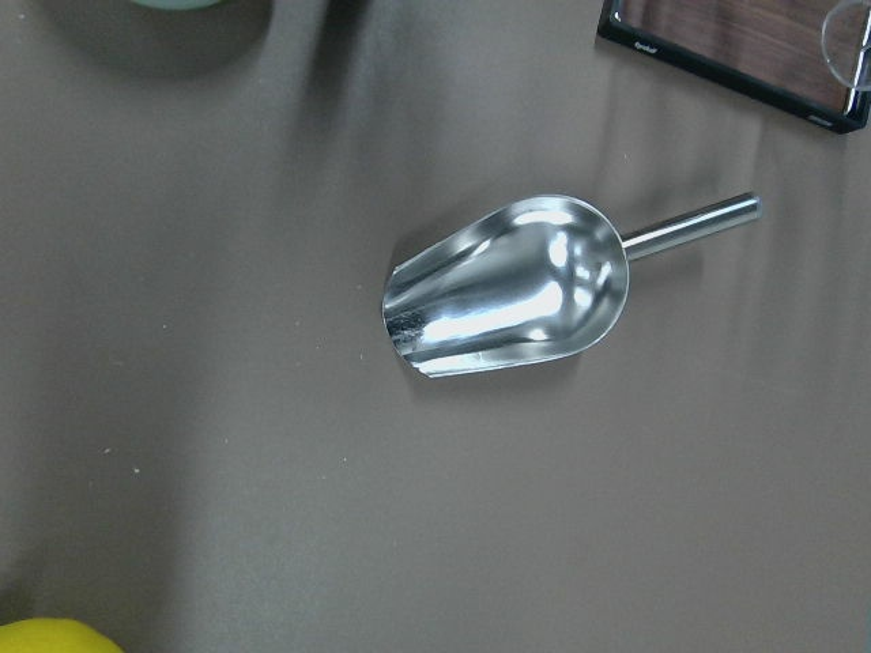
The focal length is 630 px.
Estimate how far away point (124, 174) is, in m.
0.361
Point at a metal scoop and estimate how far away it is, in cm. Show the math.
Position in the image: (527, 286)
Edges: (538, 196), (606, 332)
Size in pixels = sqrt((606 - 538)**2 + (332 - 196)**2) = 152 px
Real size ~ 9.2 cm
Depth = focal length * real size / size in pixels = 630 * 9.2 / 152 = 38.1 cm
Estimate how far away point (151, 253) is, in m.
0.363
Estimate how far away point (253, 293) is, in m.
0.374
